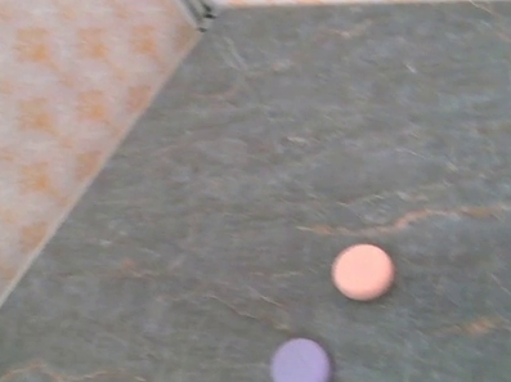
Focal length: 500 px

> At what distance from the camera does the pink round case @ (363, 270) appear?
41.7 cm.
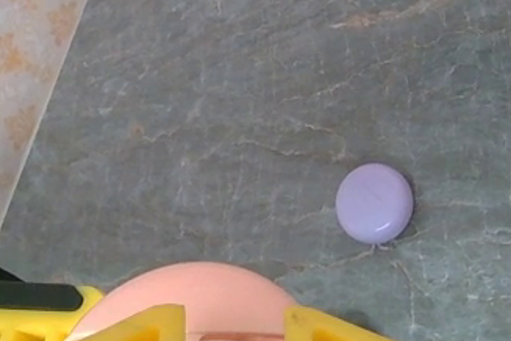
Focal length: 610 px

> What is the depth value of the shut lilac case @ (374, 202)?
37.0 cm.
